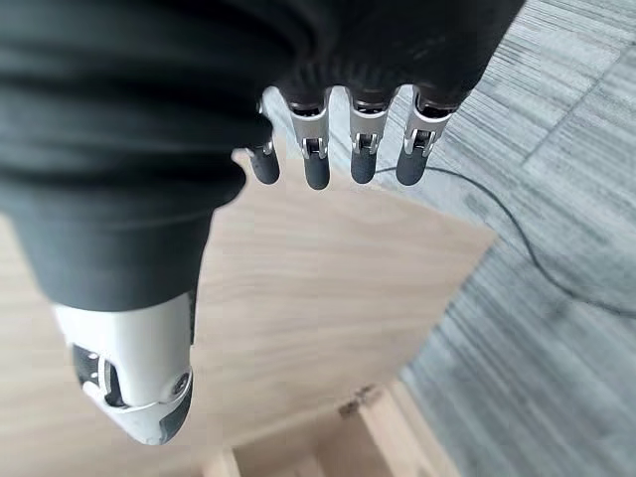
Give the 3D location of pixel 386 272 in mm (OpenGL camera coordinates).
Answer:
(118, -28, -442)

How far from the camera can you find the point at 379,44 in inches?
2.46

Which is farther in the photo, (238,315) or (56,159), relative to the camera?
(238,315)

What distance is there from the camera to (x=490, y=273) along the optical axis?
64.0 cm

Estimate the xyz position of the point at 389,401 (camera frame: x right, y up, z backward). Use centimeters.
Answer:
(19.8, -33.8, -71.7)

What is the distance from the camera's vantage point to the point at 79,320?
0.159ft

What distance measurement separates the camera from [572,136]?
559 millimetres

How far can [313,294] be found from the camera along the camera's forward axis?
1.257 feet

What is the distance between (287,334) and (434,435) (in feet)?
1.724

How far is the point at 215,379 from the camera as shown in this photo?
0.380 m

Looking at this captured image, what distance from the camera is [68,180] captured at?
0.133 feet

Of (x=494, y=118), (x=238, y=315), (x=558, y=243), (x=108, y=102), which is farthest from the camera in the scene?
(x=494, y=118)

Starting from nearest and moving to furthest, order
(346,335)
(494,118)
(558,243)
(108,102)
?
(108,102), (346,335), (558,243), (494,118)

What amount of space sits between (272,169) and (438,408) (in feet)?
2.433

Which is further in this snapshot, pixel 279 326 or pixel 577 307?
pixel 577 307

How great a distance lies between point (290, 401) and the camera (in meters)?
0.515

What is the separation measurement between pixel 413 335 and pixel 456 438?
0.252 metres

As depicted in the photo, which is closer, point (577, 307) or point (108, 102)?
point (108, 102)

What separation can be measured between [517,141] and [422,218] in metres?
0.377

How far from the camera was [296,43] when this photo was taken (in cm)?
5.4

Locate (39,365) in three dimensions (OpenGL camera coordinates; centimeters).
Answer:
(-20.9, -9.0, -25.2)

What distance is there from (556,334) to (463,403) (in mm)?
232

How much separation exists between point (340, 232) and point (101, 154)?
1.029 ft
